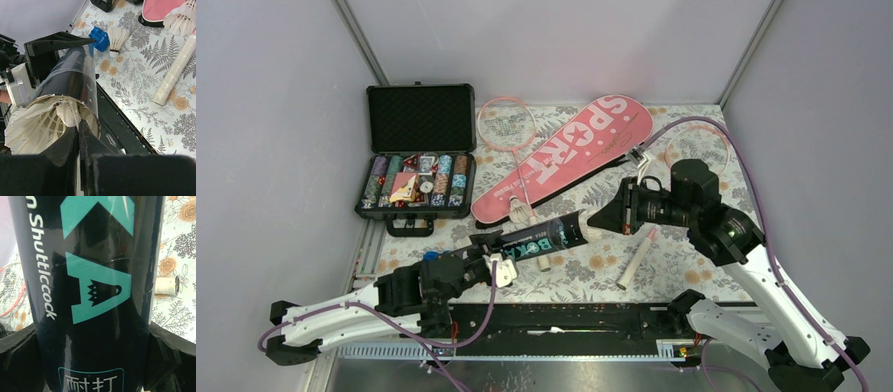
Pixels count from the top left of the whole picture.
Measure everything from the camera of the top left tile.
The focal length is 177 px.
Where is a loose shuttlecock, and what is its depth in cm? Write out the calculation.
Location: (117, 37)
Opposite edges: (118, 27), (118, 53)
Apparent size = 53 - 27 = 26 px
Real size ≈ 7.3 cm
Depth = focal length × real size / apparent size = 177 × 7.3 / 26 = 49.7 cm
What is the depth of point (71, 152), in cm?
7.8
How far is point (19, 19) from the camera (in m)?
0.701
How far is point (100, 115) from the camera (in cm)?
53.8
